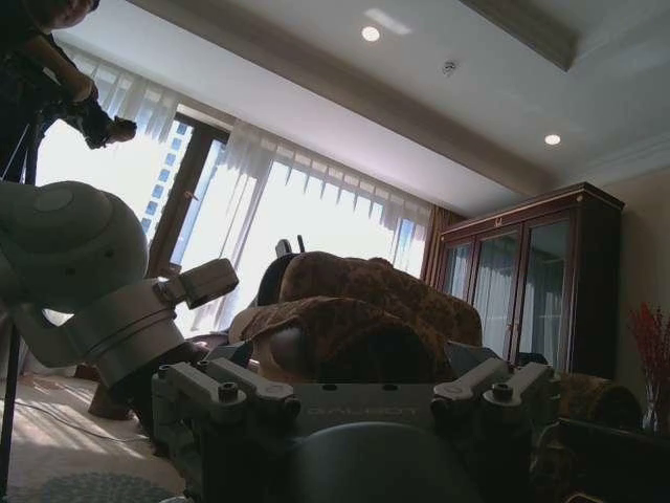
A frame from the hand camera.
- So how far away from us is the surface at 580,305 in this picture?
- Approx. 2.57 m.
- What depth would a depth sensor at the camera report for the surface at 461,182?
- Approx. 3.66 m.
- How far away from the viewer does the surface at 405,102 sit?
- Approx. 3.14 m.
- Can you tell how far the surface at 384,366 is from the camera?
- Approx. 0.95 m.
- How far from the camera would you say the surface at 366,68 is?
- Approx. 2.90 m.
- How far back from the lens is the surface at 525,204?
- Approx. 3.17 m.
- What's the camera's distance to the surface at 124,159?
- Approx. 3.41 m.
